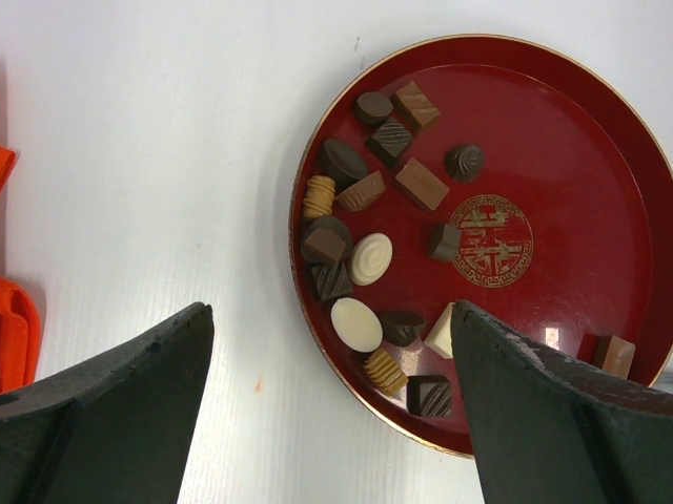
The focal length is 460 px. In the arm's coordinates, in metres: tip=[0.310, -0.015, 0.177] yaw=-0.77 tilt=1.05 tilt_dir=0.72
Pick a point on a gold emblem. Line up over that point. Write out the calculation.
Gold emblem: pixel (491, 261)
Spot straight below the gripper: (299, 319)
Error right in the picture ~ 0.142 m
Error up in the picture ~ 0.042 m
Picture right, in the arm's axes = (cos(yaw), sin(yaw)) = (cos(-0.77), sin(-0.77)) = (0.718, -0.696)
Picture up, in the arm's axes = (-sin(yaw), cos(yaw)) = (0.696, 0.718)
Move = error right * picture right + error up * picture up = 0.142 * (0.718, -0.696) + 0.042 * (0.696, 0.718) = (0.131, -0.069) m
Target = tip + move = (0.310, -0.015) + (0.131, -0.069) = (0.441, -0.084) m
Distance to move = sqrt(0.131**2 + (-0.069)**2) = 0.148 m
Lined up already (within 0.02 m)? 0.148 >= 0.02, so no
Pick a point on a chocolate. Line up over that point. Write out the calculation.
Chocolate: pixel (416, 181)
Spot straight below the gripper: (299, 319)
Error right in the picture ~ 0.081 m
Error up in the picture ~ 0.095 m
Picture right, in the arm's axes = (cos(yaw), sin(yaw)) = (cos(-0.77), sin(-0.77)) = (0.718, -0.696)
Picture up, in the arm's axes = (-sin(yaw), cos(yaw)) = (0.696, 0.718)
Move = error right * picture right + error up * picture up = 0.081 * (0.718, -0.696) + 0.095 * (0.696, 0.718) = (0.124, 0.012) m
Target = tip + move = (0.310, -0.015) + (0.124, 0.012) = (0.434, -0.003) m
Distance to move = sqrt(0.124**2 + 0.012**2) = 0.125 m
Lined up already (within 0.02 m)? 0.125 >= 0.02, so no
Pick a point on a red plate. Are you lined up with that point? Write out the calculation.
Red plate: pixel (569, 265)
Spot straight below the gripper: (299, 319)
Error right in the picture ~ 0.206 m
Error up in the picture ~ 0.040 m
Picture right, in the arm's axes = (cos(yaw), sin(yaw)) = (cos(-0.77), sin(-0.77)) = (0.718, -0.696)
Picture up, in the arm's axes = (-sin(yaw), cos(yaw)) = (0.696, 0.718)
Move = error right * picture right + error up * picture up = 0.206 * (0.718, -0.696) + 0.040 * (0.696, 0.718) = (0.176, -0.115) m
Target = tip + move = (0.310, -0.015) + (0.176, -0.115) = (0.486, -0.130) m
Distance to move = sqrt(0.176**2 + (-0.115)**2) = 0.210 m
Lined up (within 0.02 m)? 0.210 >= 0.02, so no
